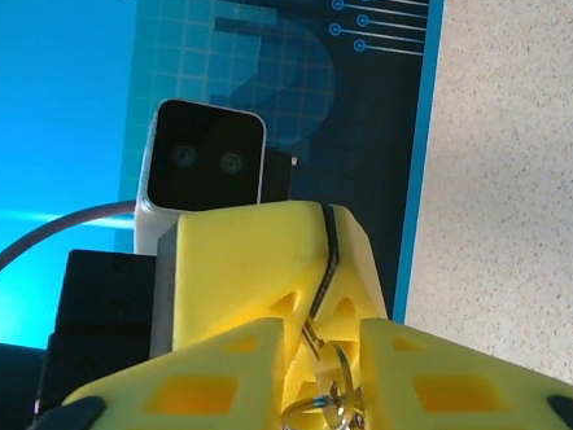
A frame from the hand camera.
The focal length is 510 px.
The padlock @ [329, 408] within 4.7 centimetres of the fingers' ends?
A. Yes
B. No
A
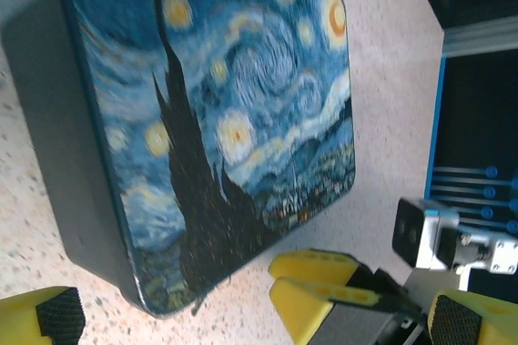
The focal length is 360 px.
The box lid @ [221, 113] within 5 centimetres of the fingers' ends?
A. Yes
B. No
B
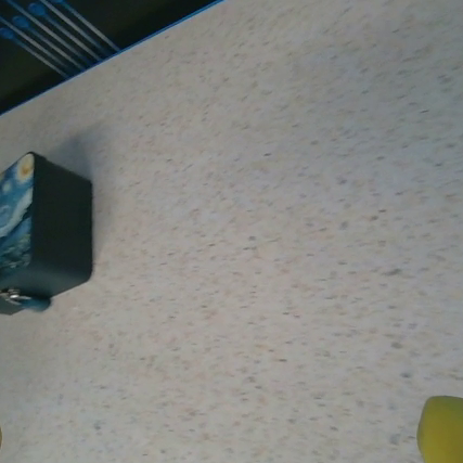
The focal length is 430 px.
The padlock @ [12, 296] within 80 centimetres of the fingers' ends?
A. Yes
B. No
A
